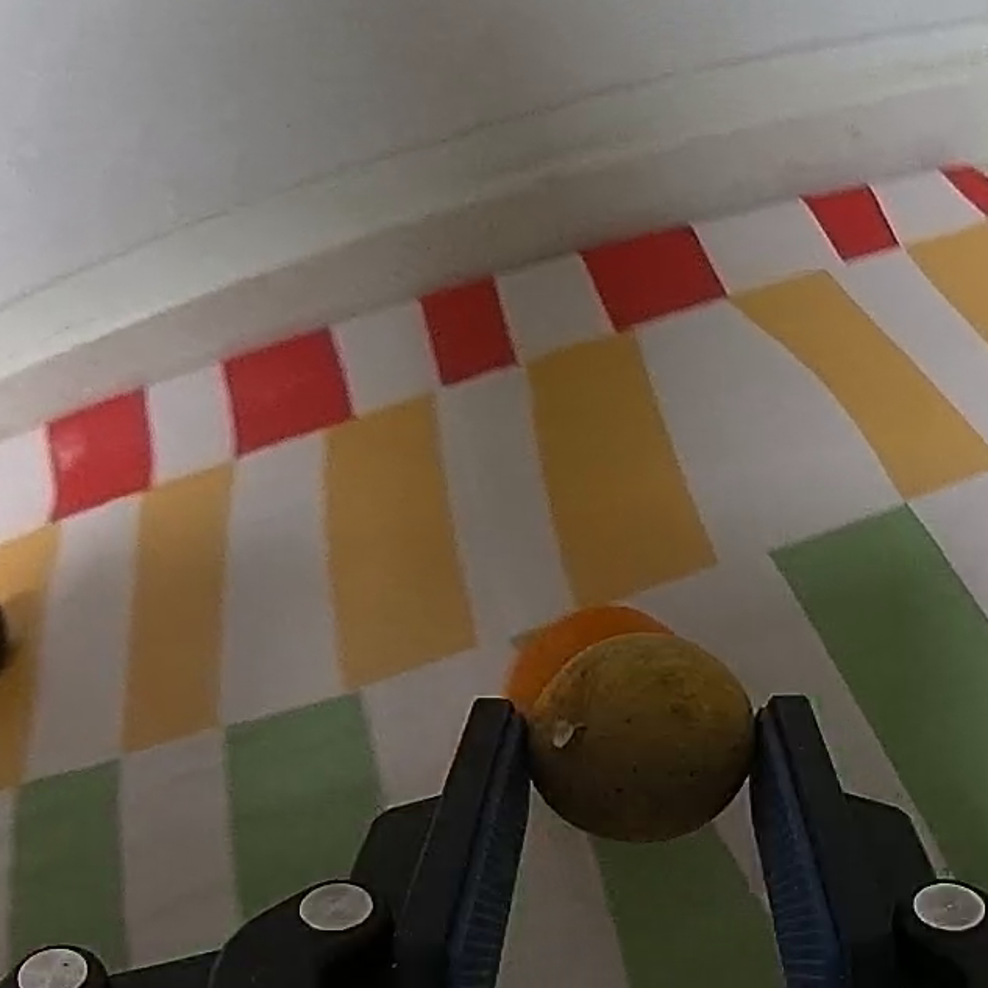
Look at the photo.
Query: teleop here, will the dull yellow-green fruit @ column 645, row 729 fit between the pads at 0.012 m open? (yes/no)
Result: No.
